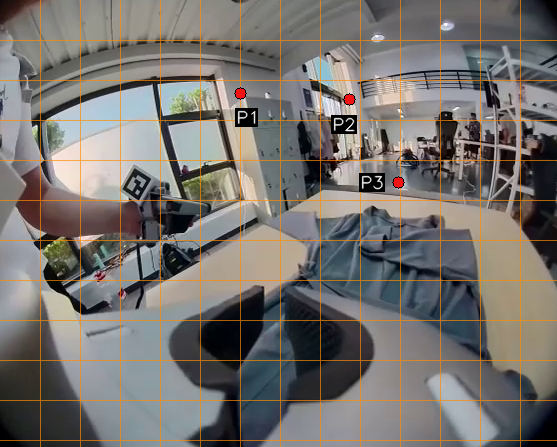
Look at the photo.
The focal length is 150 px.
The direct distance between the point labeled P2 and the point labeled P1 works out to 17.7 ft.
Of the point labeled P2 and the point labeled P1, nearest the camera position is the point labeled P1.
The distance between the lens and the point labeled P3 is 7.4 ft.
